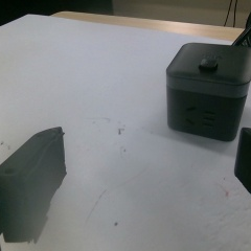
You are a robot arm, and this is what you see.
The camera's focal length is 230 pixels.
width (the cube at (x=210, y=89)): 57 millimetres
